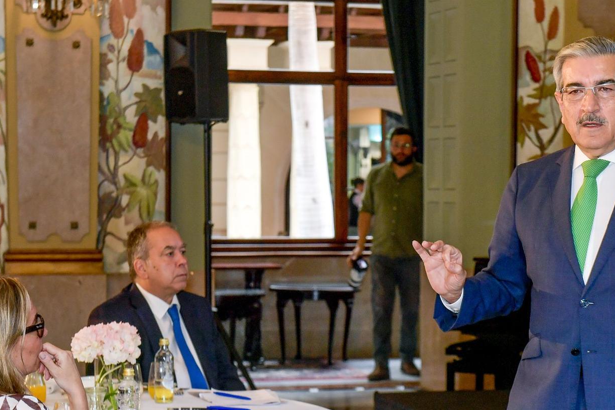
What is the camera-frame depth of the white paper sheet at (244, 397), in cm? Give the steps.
Edge pixels: (200, 398), (279, 398)
Real size parallel to the image plane: about 24.8 cm
Size in the image = 279 - 200 = 79 px
Focal length: about 1120 px
Distance = focal length * real size / size in the image = 1120 * 24.8 / 79 = 351.6 cm
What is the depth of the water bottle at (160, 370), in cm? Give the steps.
Edge pixels: (163, 337), (160, 403)
Real size parallel to the image plane: about 20.4 cm
Size in the image = sqrt((163 - 160)^2 + (403 - 337)^2) = 66 px
Distance = focal length * real size / size in the image = 1120 * 20.4 / 66 = 346.2 cm
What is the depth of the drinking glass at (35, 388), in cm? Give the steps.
Edge pixels: (34, 371), (44, 402)
Real size parallel to the image plane: about 9.3 cm
Size in the image = sqrt((44 - 34)^2 + (402 - 371)^2) = 33 px
Distance = focal length * real size / size in the image = 1120 * 9.3 / 33 = 315.6 cm
